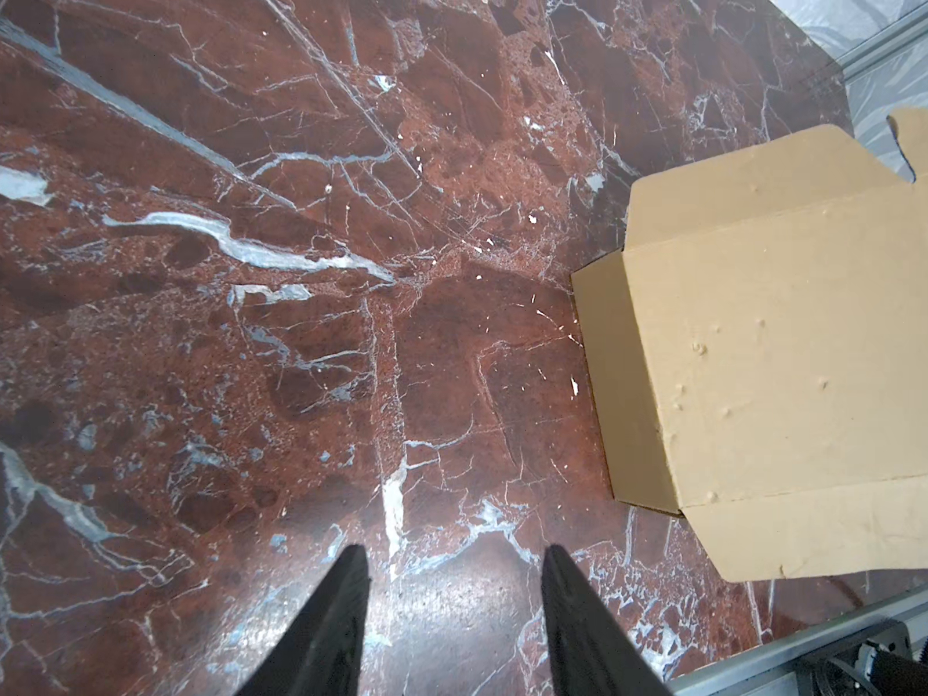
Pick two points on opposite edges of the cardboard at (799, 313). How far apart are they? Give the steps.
True span ≈ 22.6 cm
Edge pixels: (787, 137), (817, 574)
Apparent span = √((817 - 787)² + (574 - 137)²) = 438 px
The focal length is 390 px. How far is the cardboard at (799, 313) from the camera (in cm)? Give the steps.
Distance = focal length · true span / apparent span = 390 · 22.6 / 438 = 20.1 cm
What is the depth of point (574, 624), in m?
0.070
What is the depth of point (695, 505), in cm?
20.8
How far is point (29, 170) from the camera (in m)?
0.156
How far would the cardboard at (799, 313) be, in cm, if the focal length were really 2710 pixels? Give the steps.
Distance = focal length · true span / apparent span = 2710 · 22.6 / 438 = 139.8 cm
